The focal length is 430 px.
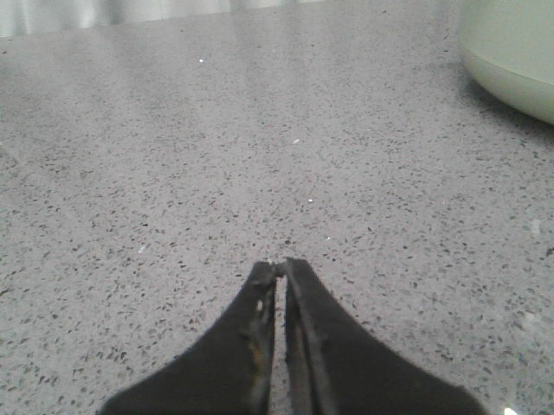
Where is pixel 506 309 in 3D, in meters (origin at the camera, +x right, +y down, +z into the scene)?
(0.083, 0.043, 0.157)

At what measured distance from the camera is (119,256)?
0.663 ft

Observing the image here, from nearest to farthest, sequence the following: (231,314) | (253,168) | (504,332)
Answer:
(231,314), (504,332), (253,168)

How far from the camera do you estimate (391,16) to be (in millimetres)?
501

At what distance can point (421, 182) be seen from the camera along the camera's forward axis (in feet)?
0.74

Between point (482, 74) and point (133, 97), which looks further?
point (133, 97)

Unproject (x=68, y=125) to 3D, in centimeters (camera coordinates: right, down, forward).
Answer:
(-16.2, -5.0, 33.4)

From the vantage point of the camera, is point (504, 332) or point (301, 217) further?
point (301, 217)

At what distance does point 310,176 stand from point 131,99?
20.4 centimetres

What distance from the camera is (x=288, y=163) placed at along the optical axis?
0.26 metres

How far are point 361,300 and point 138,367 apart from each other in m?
0.09

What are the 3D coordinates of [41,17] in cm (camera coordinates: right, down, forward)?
(-33.2, -24.3, 60.6)

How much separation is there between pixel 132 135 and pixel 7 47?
38.8 cm

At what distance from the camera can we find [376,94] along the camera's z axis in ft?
1.06

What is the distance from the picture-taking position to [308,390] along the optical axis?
6.5cm

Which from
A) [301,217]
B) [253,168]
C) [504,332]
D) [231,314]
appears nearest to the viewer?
[231,314]

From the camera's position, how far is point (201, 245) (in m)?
0.20

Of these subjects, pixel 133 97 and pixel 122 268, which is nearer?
pixel 122 268

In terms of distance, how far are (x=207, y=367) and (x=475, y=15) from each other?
0.877 feet

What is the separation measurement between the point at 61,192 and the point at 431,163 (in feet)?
0.71

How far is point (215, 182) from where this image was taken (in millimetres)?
246

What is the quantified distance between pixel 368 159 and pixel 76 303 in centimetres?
16.7

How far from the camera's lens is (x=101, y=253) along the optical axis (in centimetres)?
20.5
